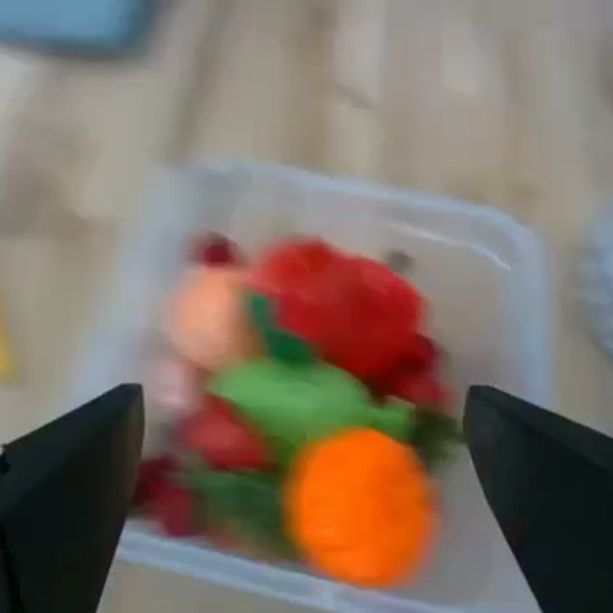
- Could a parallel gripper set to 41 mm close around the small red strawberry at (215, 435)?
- Yes
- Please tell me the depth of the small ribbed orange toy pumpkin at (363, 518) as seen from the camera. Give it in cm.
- Estimated at 17.8 cm.
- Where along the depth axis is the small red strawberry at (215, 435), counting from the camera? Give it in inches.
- Maybe 8.5 in.
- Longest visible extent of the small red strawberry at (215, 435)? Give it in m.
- 0.033 m end to end.
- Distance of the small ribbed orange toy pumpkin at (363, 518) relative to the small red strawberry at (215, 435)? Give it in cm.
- Estimated: 6.7 cm.
